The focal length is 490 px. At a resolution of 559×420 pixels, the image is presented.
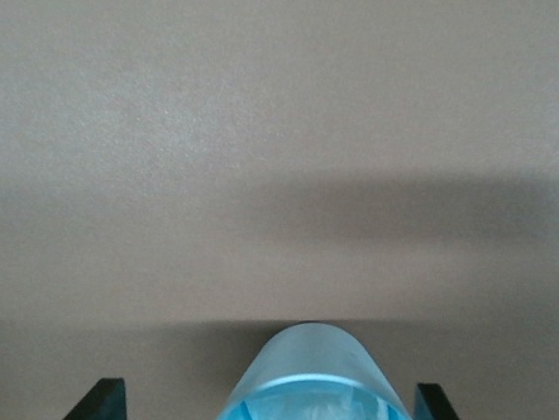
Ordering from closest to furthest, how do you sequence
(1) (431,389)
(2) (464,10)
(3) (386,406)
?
(1) (431,389)
(3) (386,406)
(2) (464,10)

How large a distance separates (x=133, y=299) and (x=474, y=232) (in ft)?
0.532

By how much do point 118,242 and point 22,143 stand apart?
0.063 metres

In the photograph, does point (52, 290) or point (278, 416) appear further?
point (52, 290)

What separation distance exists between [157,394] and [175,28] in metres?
0.171

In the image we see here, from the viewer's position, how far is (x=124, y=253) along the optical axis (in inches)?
9.12

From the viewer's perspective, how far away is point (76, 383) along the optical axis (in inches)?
9.42

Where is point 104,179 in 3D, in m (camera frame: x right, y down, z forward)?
(-0.080, -0.014, 0.229)

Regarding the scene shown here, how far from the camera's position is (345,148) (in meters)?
0.221

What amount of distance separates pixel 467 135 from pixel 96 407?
18.0 centimetres

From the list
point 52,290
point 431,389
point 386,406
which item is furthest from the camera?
point 52,290

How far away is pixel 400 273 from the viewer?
0.735ft

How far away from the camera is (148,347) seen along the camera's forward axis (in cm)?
23.5

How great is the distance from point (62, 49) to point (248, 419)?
18.2 centimetres

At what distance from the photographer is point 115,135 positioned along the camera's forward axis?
8.93 inches

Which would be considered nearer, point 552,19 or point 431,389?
point 431,389

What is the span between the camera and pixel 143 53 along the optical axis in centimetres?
22.3

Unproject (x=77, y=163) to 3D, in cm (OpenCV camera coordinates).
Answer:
(-9.2, -2.1, 22.9)

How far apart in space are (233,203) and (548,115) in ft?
0.482

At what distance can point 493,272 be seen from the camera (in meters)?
0.221

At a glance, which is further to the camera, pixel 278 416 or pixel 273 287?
pixel 273 287

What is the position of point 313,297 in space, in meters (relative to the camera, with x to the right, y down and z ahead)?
(0.016, 0.041, 0.228)

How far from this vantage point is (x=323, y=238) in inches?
8.86
